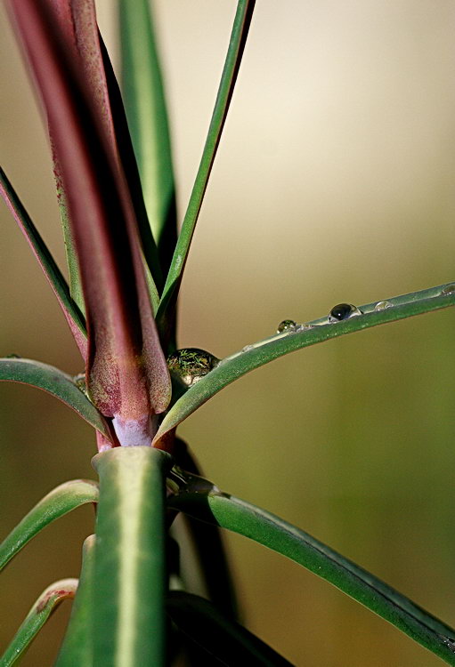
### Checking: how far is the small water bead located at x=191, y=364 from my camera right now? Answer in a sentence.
The camera is separated from the small water bead located at x=191, y=364 by 8 centimeters.

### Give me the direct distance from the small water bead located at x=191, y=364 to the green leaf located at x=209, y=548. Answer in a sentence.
The actual distance between the small water bead located at x=191, y=364 and the green leaf located at x=209, y=548 is close to 2 centimeters.

